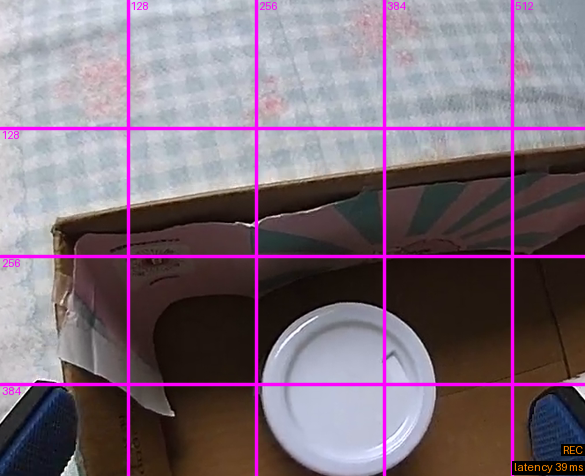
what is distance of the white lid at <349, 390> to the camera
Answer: Somewhere near 20 centimeters.
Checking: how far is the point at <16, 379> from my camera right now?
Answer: Close to 24 centimeters.
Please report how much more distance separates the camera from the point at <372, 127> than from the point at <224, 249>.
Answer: I'd say 9 centimeters.
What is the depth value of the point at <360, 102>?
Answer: Estimated at 30 centimeters.
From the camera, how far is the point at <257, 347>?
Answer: Close to 25 centimeters.
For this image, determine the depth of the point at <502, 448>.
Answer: Its depth is about 25 centimeters.
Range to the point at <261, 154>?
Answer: The camera is 28 centimeters from the point at <261, 154>.
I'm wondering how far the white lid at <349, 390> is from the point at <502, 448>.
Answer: Best guess: 11 centimeters.
